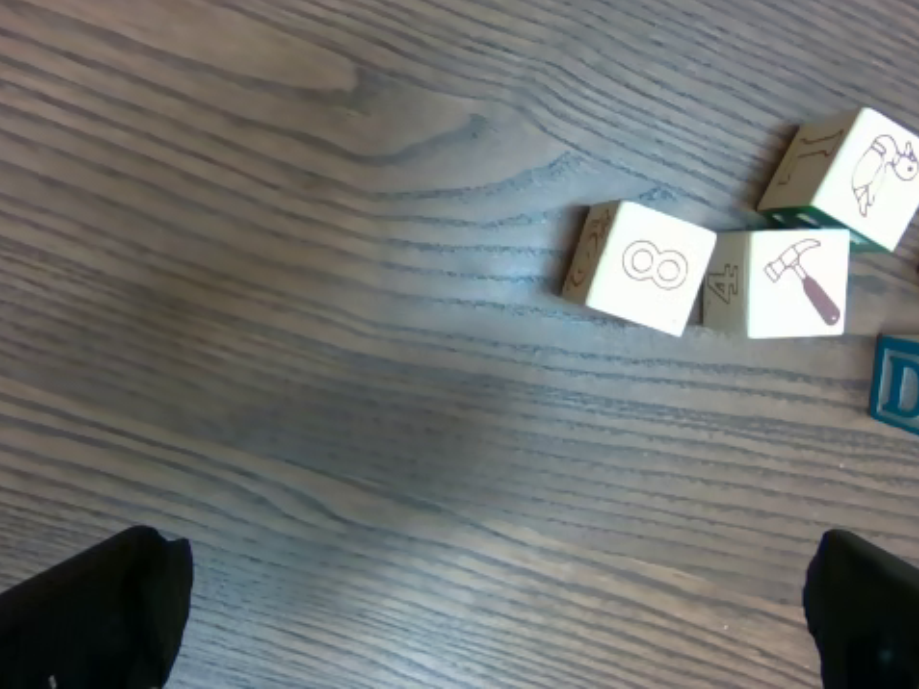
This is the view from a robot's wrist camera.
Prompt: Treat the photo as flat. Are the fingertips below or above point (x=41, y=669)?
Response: Above.

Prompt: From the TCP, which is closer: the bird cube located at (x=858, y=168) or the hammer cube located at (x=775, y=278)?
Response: The hammer cube.

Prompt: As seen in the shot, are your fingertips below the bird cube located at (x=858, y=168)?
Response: Yes.

